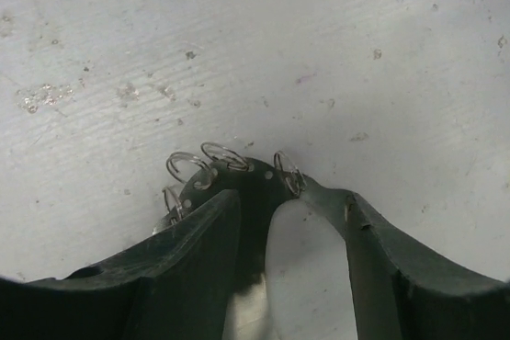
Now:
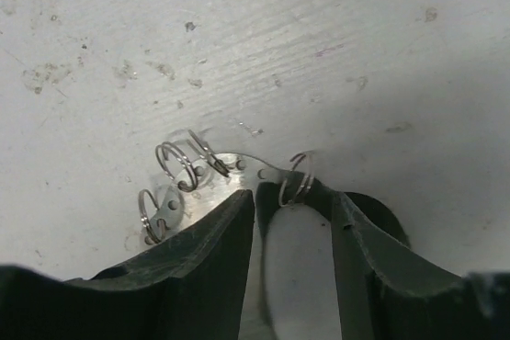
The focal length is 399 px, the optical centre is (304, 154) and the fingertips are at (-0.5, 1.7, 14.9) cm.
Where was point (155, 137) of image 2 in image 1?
[156, 151]
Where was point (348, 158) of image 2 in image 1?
[322, 163]
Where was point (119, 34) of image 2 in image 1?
[123, 59]
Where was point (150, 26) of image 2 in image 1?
[153, 53]
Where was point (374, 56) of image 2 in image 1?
[339, 83]
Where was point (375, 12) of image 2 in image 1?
[339, 50]
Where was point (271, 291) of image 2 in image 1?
[268, 281]
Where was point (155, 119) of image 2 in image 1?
[156, 135]
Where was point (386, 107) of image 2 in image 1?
[349, 122]
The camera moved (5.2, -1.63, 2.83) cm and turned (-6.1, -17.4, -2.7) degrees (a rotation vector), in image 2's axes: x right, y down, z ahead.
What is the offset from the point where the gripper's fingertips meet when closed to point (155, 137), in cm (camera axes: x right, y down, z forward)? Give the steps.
In image 1: (156, 151)
Lens distortion: small
With the camera's turn undone = (156, 151) rotated by (6.1, 17.4, 2.7) degrees = (284, 106)
Disparity in x = 284 - 155 = 129 px
Pixels from centre = 284 - 304 = -20 px
Depth = (focal length * move right - pixels from centre * move ahead) / disparity = (399 * 5.2 - (-20) * 2.83) / 129 = (2074.8 - (-56.6)) / 129 = 2131.4 / 129 = 16.5 cm
Right of the camera = (x - centre x) * depth / focal length = (155 - 304) * 16.5 / 399 = -6.2 cm
Down from the camera = (y - centre y) * depth / focal length = (137 - 154) * 16.5 / 399 = -0.7 cm
From the fingertips = (right, down, depth) - fingertips = (-6.2, -0.7, 16.5) - (-0.5, 1.7, 14.9) = (-5.7, -2.4, 1.6) cm
Is that point where the fingertips would close? no
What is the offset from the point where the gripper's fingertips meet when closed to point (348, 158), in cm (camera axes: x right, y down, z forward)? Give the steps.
In image 1: (322, 163)
Lens distortion: small
With the camera's turn undone = (322, 163) rotated by (6.1, 17.4, 2.7) degrees = (450, 123)
Disparity in x = 450 - 348 = 102 px
Pixels from centre = 450 - 304 = 146 px
Depth = (focal length * move right - pixels from centre * move ahead) / disparity = (399 * 5.2 - 146 * 2.83) / 102 = (2074.8 - 413.18) / 102 = 1661.62 / 102 = 16.3 cm
Right of the camera = (x - centre x) * depth / focal length = (348 - 304) * 16.3 / 399 = 1.8 cm
Down from the camera = (y - centre y) * depth / focal length = (158 - 154) * 16.3 / 399 = 0.2 cm
From the fingertips = (right, down, depth) - fingertips = (1.8, 0.2, 16.3) - (-0.5, 1.7, 14.9) = (2.3, -1.5, 1.4) cm
Is that point where the fingertips would close? no
